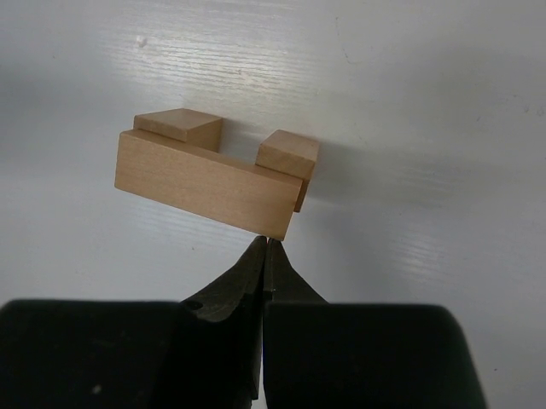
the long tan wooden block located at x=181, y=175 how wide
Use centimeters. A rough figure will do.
3 centimeters.
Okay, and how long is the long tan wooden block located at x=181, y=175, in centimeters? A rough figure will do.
7 centimeters.
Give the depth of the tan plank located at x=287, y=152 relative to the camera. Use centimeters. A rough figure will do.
14 centimeters.
